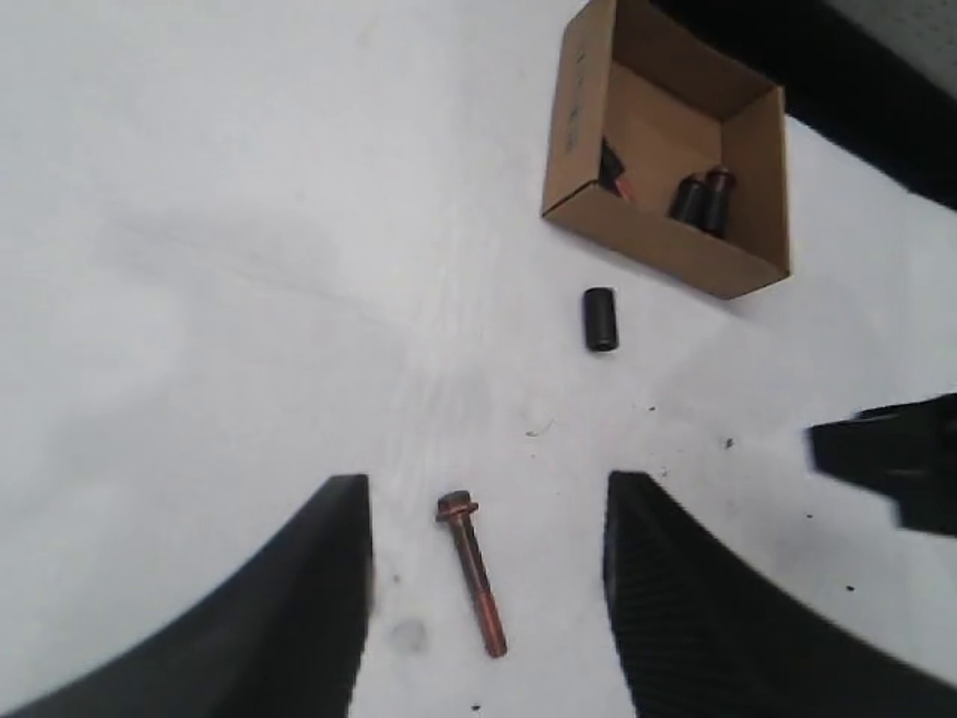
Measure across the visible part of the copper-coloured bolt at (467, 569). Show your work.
True size: about 6.9 cm
Endpoints: (452, 493), (484, 648)
Size in the image = sqrt((484 - 452)^2 + (648 - 493)^2) = 158 px
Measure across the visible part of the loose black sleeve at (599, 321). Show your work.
True size: about 3.6 cm
Endpoints: (596, 287), (602, 351)
Size in the image = sqrt((602 - 596)^2 + (351 - 287)^2) = 64 px
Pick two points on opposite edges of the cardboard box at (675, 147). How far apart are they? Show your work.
True size: about 16.1 cm
Endpoints: (662, 270), (688, 30)
Size in the image = sqrt((688 - 662)^2 + (270 - 30)^2) = 241 px
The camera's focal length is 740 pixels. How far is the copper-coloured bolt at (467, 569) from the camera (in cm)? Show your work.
Depth = focal length * true size / size in the image = 740 * 6.9 / 158 = 32.3 cm
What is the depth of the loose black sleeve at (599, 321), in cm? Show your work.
Depth = focal length * true size / size in the image = 740 * 3.6 / 64 = 41.6 cm
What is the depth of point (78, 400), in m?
0.28
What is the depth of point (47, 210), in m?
0.30
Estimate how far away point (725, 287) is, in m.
0.47
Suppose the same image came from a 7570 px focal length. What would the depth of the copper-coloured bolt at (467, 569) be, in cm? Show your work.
Depth = focal length * true size / size in the image = 7570 * 6.9 / 158 = 330.6 cm
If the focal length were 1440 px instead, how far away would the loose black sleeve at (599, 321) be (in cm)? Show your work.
Depth = focal length * true size / size in the image = 1440 * 3.6 / 64 = 81.0 cm
